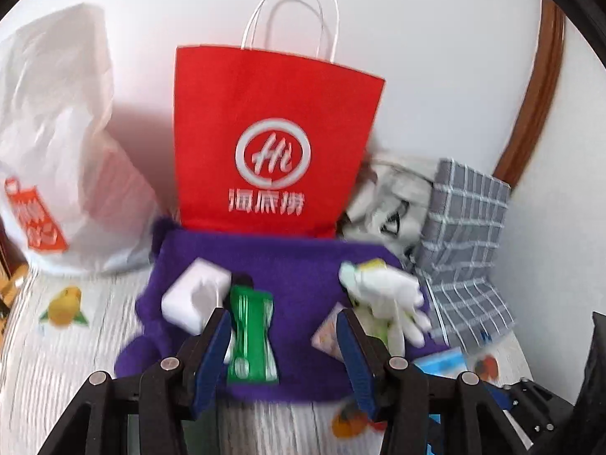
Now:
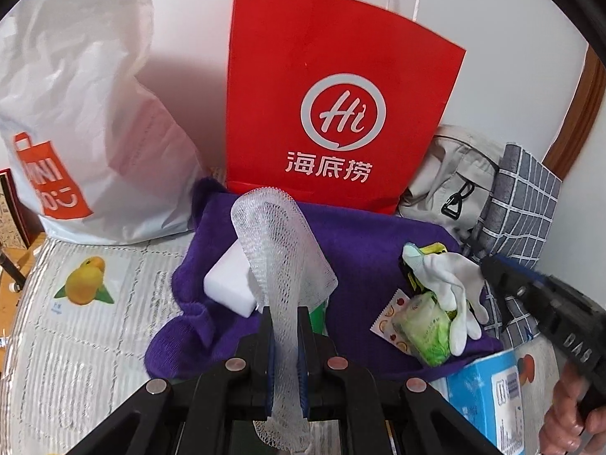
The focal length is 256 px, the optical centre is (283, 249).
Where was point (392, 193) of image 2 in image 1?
[327, 220]
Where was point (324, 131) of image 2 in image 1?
[257, 172]
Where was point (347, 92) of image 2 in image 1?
[274, 136]
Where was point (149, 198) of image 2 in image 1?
[115, 236]
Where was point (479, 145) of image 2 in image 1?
[411, 166]
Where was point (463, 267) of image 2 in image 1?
[395, 281]
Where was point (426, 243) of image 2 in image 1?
[365, 261]
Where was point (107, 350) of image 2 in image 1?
[84, 366]
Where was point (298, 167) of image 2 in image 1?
[239, 203]
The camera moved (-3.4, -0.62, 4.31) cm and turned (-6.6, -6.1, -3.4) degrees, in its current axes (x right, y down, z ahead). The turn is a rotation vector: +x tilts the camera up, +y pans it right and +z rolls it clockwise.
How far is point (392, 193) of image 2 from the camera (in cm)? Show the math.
Same point in image 1: (327, 220)
Lens distortion: too large to triangulate
Depth by eye ≈ 29.8 cm
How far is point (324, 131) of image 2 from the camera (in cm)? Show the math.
Same point in image 1: (257, 172)
Lens distortion: too large to triangulate
Depth by eye ≈ 23.3 cm
